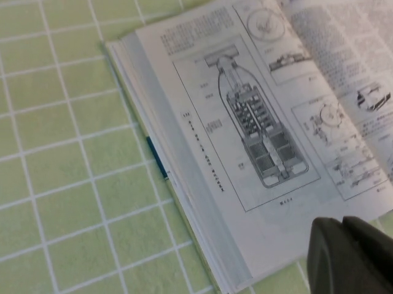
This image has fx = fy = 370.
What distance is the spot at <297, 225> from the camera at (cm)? Depth: 33.6 centimetres.
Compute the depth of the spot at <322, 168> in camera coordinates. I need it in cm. 35.2 centimetres.
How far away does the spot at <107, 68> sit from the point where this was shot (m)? Close to 0.384 metres.
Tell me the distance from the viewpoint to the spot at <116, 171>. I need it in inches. The spot at <116, 171> sits about 13.4 inches away.
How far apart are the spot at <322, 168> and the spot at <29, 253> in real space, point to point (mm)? Around 266 millimetres.
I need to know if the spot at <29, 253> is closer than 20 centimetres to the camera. no
